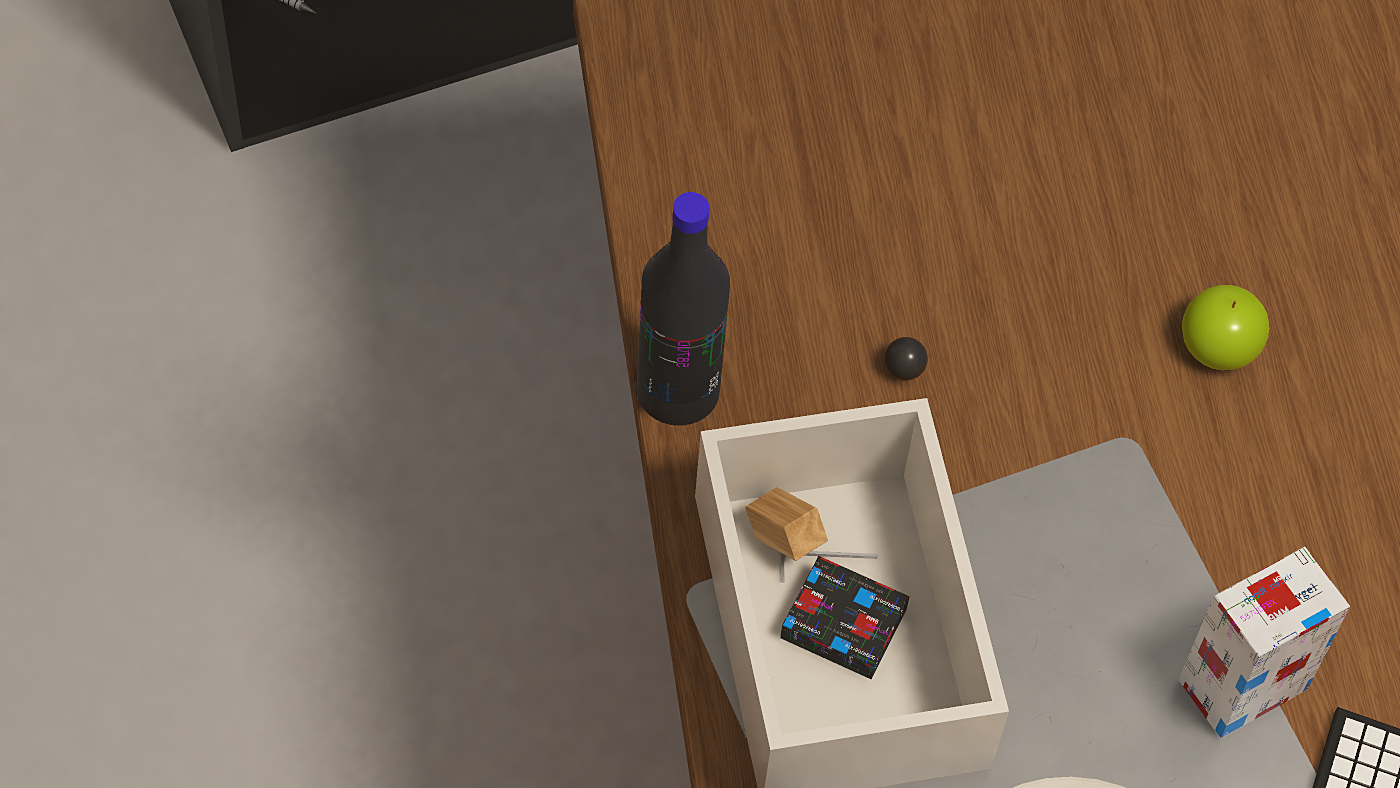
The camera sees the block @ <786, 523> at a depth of 2.65 m.
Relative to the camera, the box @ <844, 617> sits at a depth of 2.65 m.
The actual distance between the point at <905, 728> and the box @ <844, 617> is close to 0.17 m.
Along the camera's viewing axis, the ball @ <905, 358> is 2.78 m out.
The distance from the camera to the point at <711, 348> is 2.68 m.
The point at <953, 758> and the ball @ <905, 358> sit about 0.39 m from each other.
